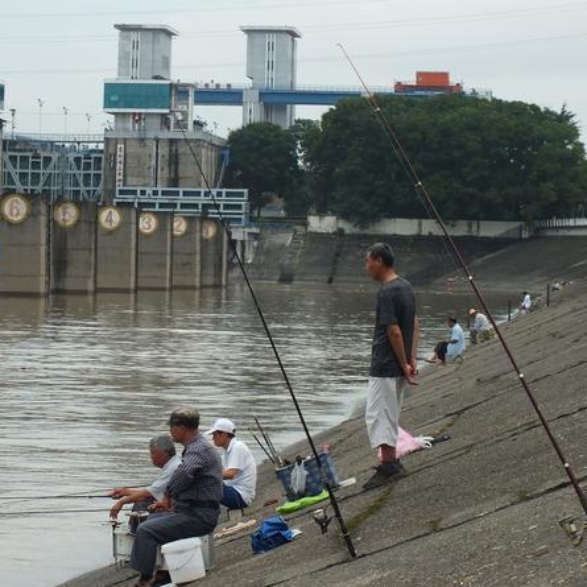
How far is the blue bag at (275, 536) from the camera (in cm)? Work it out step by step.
Edge pixels: (250, 545), (290, 528)
True span ≈ 29.6 cm
Span in pixels = √((290 − 250)² + (545 − 528)²) = 43 px
Focal length ≈ 1630 px
Distance from the camera = focal length × true span ÷ span in pixels = 1630 × 29.6 ÷ 43 = 1122.0 cm
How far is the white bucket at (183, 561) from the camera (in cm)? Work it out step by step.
Edge pixels: (180, 539), (191, 582)
True span ≈ 28.2 cm
Span in pixels = √((191 − 180)² + (582 − 539)²) = 44 px
Distance from the camera = focal length × true span ÷ span in pixels = 1630 × 28.2 ÷ 44 = 1044.7 cm
